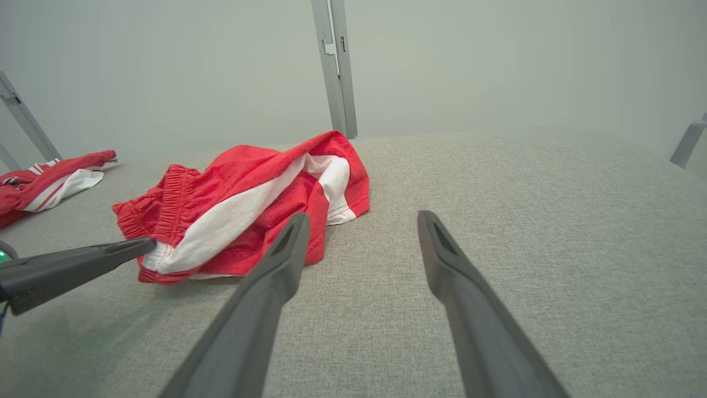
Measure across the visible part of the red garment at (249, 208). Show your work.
Actual size ≈ 22.3 cm
Endpoints: (120, 229), (368, 190)
Size in pixels = √((368 - 120)² + (229 - 190)²) = 251 px
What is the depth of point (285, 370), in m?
0.176
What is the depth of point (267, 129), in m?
0.808
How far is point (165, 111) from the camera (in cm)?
79.4
